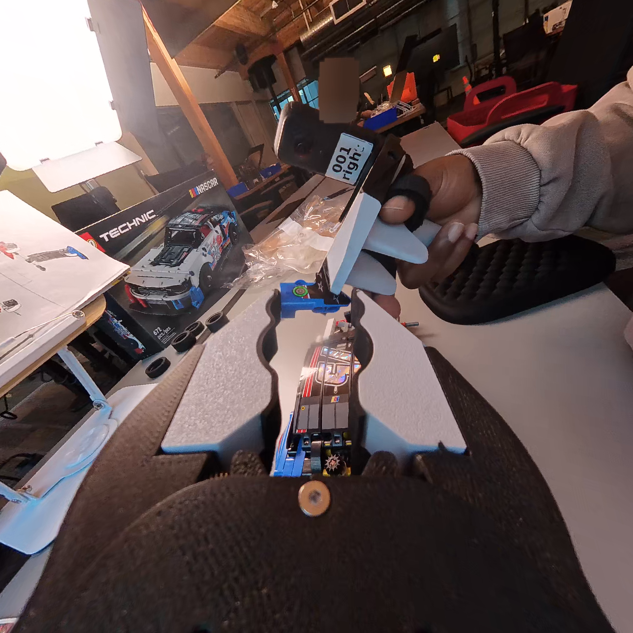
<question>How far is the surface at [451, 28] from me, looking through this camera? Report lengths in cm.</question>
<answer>438.8 cm</answer>
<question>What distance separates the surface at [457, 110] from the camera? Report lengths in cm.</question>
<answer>422.5 cm</answer>
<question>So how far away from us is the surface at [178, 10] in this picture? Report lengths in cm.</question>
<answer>309.6 cm</answer>
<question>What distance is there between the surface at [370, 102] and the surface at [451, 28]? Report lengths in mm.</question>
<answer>2381 mm</answer>
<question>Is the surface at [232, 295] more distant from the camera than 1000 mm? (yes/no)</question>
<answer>no</answer>
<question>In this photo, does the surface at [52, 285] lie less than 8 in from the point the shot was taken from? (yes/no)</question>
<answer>no</answer>
